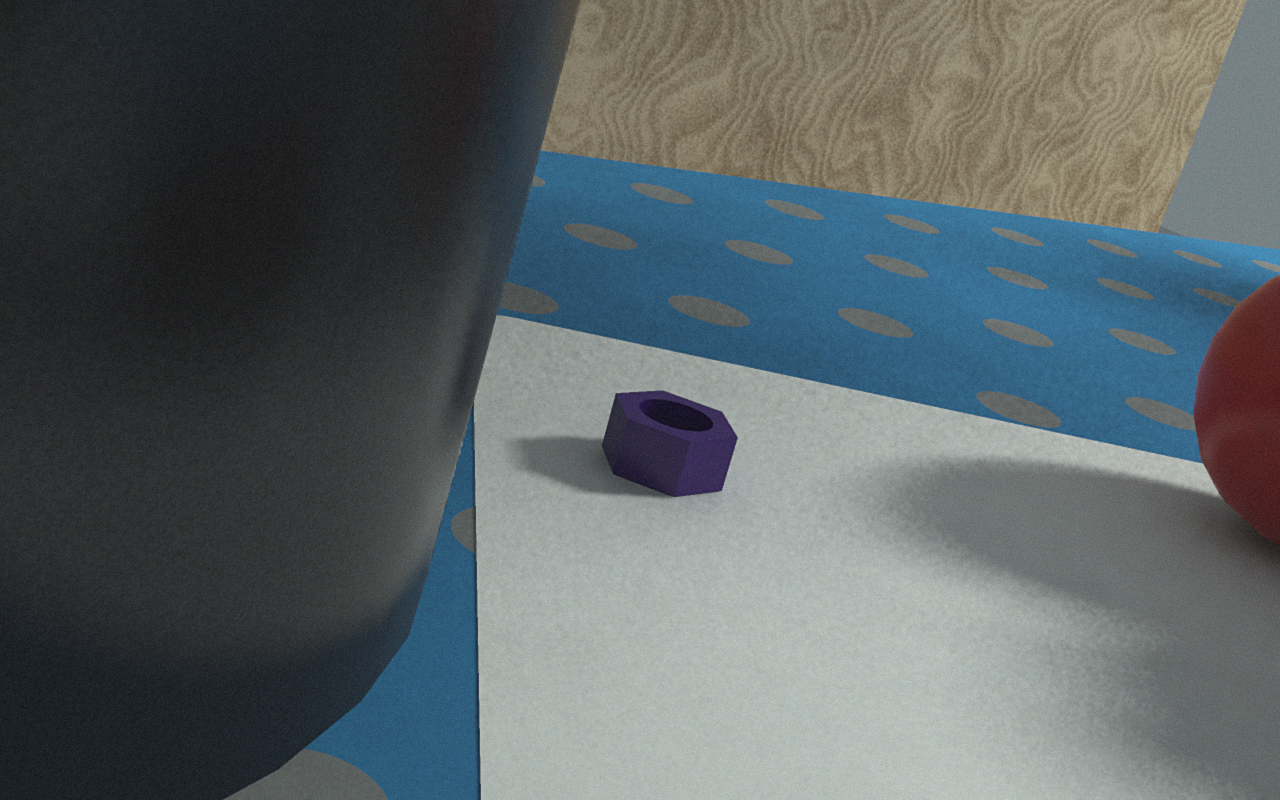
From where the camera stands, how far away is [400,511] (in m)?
0.163

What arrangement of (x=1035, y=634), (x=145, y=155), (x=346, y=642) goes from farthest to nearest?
(x=1035, y=634)
(x=346, y=642)
(x=145, y=155)

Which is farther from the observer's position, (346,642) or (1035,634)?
(1035,634)

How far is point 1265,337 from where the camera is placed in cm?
28.9

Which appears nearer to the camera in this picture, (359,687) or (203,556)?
(203,556)

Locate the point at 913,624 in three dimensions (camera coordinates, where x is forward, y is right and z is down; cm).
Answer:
(23.0, 4.1, 3.3)

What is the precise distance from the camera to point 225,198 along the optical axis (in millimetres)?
118

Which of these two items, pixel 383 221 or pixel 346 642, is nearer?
pixel 383 221

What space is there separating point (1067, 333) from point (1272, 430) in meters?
0.156

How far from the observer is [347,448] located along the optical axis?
5.71 inches

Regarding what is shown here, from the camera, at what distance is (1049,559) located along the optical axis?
269mm

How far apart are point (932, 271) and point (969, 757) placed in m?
0.288

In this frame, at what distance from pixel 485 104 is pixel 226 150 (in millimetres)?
34

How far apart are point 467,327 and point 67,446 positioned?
54 mm

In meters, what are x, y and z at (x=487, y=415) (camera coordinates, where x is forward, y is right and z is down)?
(0.264, -0.026, 0.003)

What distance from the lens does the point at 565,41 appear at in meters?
0.165

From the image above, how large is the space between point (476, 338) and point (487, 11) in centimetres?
4.3

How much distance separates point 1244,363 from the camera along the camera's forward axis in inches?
11.45

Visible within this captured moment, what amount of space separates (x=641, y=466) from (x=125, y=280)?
144mm

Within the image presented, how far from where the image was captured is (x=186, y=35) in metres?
0.110

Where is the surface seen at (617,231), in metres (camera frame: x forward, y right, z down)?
(0.413, -0.006, -0.045)

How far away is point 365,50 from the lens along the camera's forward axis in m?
0.124

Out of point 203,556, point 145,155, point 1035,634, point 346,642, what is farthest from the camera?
point 1035,634
